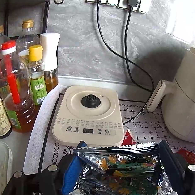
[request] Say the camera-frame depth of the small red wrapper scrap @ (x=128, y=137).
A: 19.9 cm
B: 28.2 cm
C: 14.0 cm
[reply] B
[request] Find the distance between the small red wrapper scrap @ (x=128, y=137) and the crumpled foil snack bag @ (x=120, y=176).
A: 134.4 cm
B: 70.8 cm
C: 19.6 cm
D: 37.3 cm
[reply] C
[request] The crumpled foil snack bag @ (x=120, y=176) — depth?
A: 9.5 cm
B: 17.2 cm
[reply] A
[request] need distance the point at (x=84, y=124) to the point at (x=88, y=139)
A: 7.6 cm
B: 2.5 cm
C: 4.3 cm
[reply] C
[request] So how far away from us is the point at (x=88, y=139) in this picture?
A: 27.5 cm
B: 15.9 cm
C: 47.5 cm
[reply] A
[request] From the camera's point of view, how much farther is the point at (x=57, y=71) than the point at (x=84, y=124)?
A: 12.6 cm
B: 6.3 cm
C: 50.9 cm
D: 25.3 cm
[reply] B
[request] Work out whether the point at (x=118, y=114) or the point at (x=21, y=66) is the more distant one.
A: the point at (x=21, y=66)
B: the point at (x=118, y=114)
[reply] B
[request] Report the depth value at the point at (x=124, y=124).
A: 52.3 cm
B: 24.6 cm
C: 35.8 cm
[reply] C
